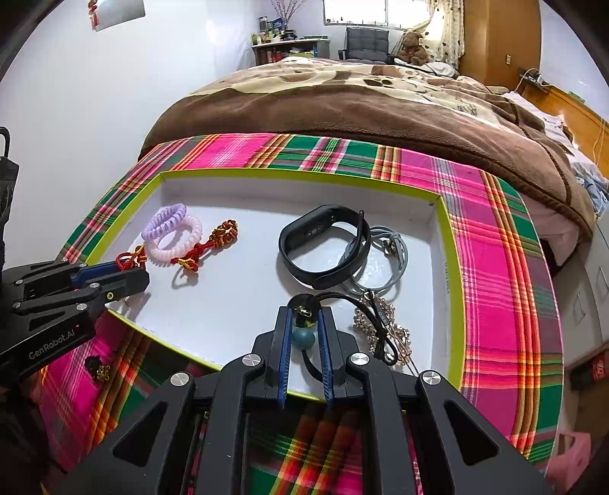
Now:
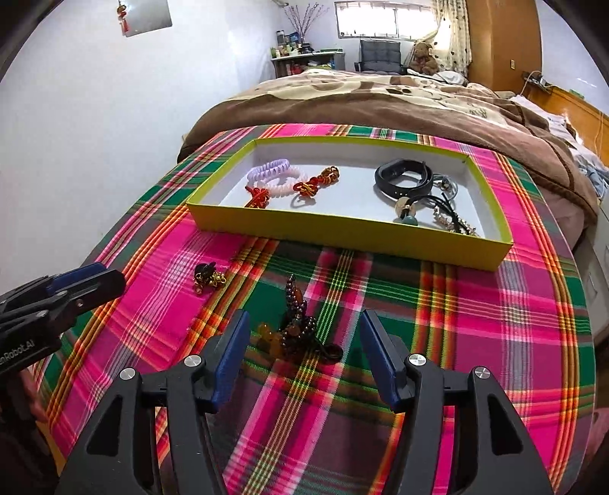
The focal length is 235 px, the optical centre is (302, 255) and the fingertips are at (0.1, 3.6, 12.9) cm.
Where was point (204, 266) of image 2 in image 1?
[91, 360]
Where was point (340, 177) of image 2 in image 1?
[239, 235]
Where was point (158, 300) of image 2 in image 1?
[71, 378]
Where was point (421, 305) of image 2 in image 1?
[291, 458]
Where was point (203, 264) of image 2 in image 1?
[90, 357]
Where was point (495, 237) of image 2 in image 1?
[442, 354]
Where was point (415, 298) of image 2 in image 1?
[284, 449]
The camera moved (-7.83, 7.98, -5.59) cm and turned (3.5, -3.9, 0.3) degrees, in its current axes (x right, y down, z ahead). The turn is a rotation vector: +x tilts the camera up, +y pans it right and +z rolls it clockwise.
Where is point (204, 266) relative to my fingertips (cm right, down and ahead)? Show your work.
In image 1: (91, 360)
Lens distortion: too large to triangulate
Depth ~ 17.0 cm
Right of the camera ~ -7.6 cm
Down from the camera ~ 0.9 cm
From the fingertips = (right, down, depth) - fingertips = (-7.6, 0.9, 17.0) - (0.1, 3.6, 12.9) = (-7.7, -2.7, 4.1) cm
Between the fingers? no
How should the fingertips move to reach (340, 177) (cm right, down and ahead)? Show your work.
In image 1: (239, 235)
Lens distortion: small
Without the rotation = (239, 235) rotated by (-3.5, 3.9, -0.3) degrees = (256, 250)
Parallax in x = 256 - 340 = -84 px
Pixels from centre = 256 - 302 = -46 px
Depth = (focal length * move right - pixels from centre * move ahead) / parallax = (235 * (-7.83) - (-46) * (-5.59)) / (-84) = (-1840.05 - 257.14) / (-84) = -2097.19 / (-84) = 25.0 cm
Right of the camera ~ 4.2 cm
Down from the camera ~ -8.8 cm
From the fingertips = (right, down, depth) - fingertips = (4.2, -8.8, 25.0) - (0.1, 3.6, 12.9) = (4.1, -12.4, 12.1) cm
Between the fingers? no
